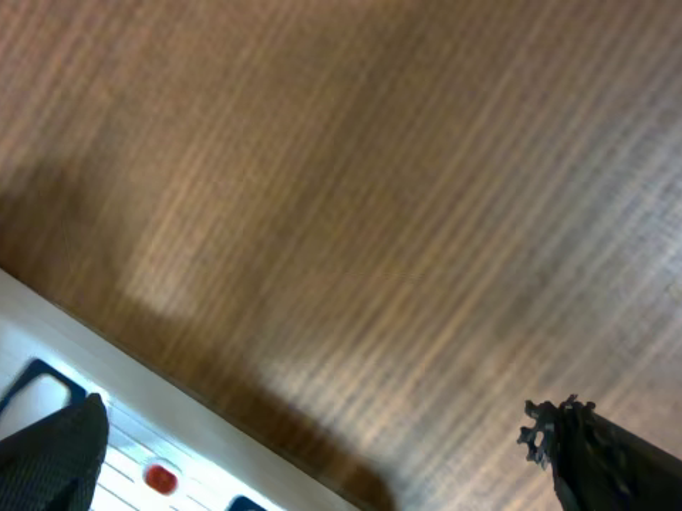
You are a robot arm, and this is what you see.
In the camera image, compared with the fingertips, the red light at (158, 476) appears lower.
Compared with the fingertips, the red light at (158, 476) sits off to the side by 0.037 metres to the left.
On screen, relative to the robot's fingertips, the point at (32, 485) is lower.
